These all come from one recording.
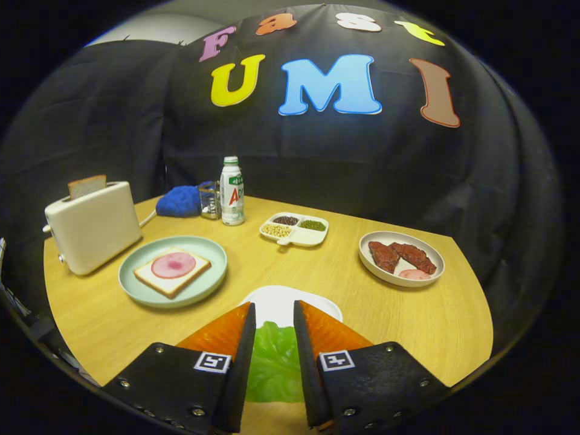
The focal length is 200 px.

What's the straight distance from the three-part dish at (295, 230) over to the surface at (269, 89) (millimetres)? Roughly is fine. 622mm
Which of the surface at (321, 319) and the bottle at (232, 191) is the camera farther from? The bottle at (232, 191) is more distant.
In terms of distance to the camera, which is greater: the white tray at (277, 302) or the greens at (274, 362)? The white tray is deeper.
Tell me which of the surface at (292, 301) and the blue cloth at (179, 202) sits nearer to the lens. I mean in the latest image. The surface at (292, 301) is closer.
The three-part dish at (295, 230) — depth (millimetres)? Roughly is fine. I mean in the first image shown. Roughly 482mm from the viewpoint.
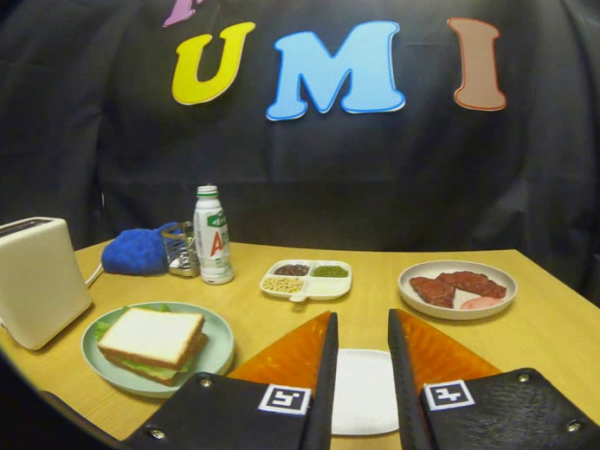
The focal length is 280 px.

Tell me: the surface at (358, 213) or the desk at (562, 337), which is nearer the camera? The closer one is the desk at (562, 337).
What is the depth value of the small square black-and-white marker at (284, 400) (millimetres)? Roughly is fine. 71mm or so.
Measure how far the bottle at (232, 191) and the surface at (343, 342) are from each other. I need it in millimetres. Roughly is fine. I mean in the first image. Around 468mm, point to point.
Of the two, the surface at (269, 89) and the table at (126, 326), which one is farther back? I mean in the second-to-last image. That's the surface at (269, 89).
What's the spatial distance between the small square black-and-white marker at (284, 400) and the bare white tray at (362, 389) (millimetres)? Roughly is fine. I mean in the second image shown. It comes to 213mm.
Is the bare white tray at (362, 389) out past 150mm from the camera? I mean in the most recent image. Yes.
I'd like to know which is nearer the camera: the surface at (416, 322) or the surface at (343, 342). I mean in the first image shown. I'd say the surface at (343, 342).
